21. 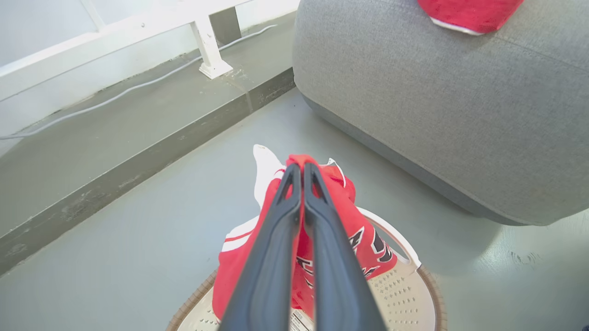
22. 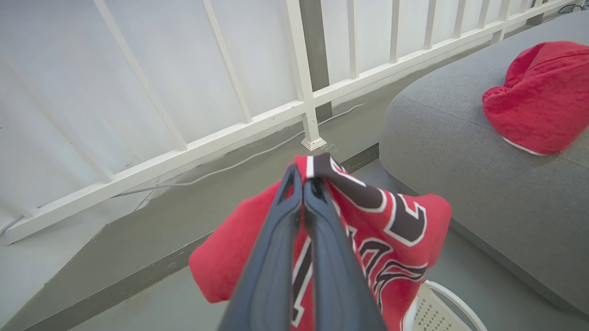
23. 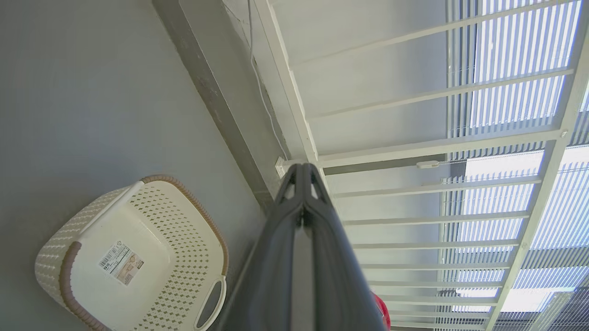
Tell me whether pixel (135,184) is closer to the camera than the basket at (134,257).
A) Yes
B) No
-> A)
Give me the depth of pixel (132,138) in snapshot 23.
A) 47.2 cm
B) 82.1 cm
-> A)
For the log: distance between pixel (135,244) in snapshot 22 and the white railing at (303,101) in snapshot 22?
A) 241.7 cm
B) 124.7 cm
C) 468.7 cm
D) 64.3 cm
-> D)
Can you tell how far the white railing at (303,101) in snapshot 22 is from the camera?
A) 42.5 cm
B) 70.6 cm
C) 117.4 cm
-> B)
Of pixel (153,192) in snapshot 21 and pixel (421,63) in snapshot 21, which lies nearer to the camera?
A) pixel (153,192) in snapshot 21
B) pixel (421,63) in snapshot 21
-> B)
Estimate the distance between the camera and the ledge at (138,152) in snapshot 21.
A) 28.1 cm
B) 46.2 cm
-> B)
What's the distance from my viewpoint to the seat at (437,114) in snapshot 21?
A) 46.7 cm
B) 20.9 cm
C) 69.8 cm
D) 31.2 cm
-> D)
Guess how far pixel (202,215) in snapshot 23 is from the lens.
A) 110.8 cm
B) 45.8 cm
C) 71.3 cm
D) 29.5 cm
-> B)
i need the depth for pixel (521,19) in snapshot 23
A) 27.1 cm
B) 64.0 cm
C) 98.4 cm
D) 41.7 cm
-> B)
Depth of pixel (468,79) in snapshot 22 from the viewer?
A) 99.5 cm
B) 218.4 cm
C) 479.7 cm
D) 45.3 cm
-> D)
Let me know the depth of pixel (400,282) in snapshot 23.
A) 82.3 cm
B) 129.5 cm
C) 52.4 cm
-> B)
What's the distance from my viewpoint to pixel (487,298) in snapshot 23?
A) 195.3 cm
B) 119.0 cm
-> B)
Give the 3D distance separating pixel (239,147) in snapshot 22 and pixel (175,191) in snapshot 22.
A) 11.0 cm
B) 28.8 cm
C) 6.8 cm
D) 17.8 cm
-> B)
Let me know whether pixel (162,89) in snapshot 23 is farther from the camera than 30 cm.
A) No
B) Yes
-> B)
